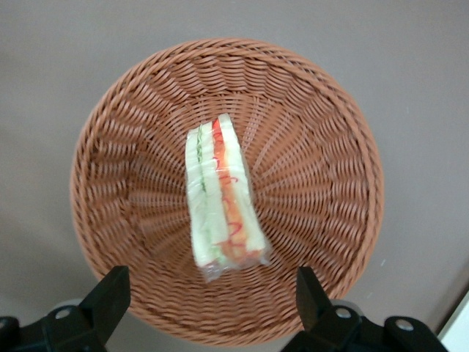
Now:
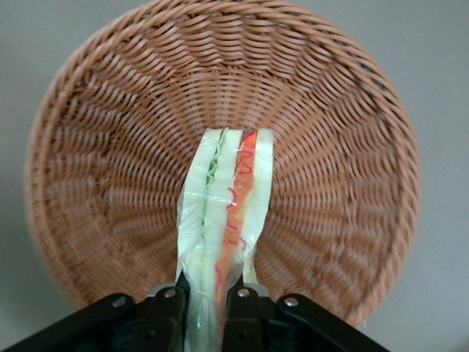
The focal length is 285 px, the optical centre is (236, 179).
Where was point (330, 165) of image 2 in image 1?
[302, 143]
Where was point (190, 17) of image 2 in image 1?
[154, 74]
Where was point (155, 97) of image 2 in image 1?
[150, 140]
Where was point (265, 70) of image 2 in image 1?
[225, 90]
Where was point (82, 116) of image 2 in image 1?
[101, 174]
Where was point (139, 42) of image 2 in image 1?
[124, 105]
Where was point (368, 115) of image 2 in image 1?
[312, 95]
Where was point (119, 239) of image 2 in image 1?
[160, 259]
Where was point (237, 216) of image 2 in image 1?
[234, 204]
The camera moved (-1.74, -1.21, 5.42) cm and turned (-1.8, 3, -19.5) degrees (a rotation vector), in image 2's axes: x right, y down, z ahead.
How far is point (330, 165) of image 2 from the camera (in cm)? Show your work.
Match in image 1: (302, 143)
Lens distortion: small
With the camera's turn undone = (302, 143) rotated by (1.8, -3, 19.5) degrees = (297, 156)
Disparity in x = 297 - 330 = -33 px
Pixels from centre = 297 - 236 = 61 px
Depth = (focal length × move right - pixels from centre × move ahead) / disparity = (285 × (-1.74) - 61 × 5.42) / (-33) = (-495.9 - 330.62) / (-33) = -826.52 / (-33) = 25.0 cm
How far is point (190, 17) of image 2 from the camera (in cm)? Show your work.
Match in image 1: (154, 74)
Lens distortion: small
With the camera's turn undone = (154, 74) rotated by (1.8, -3, 19.5) degrees = (179, 38)
Disparity in y = 38 - 17 = 21 px
Pixels from centre = 38 - 179 = -141 px
Depth = (focal length × move down - pixels from centre × move ahead) / disparity = (285 × (-1.21) - (-141) × 5.42) / 21 = (-344.85 - (-764.22)) / 21 = 419.37 / 21 = 20.0 cm
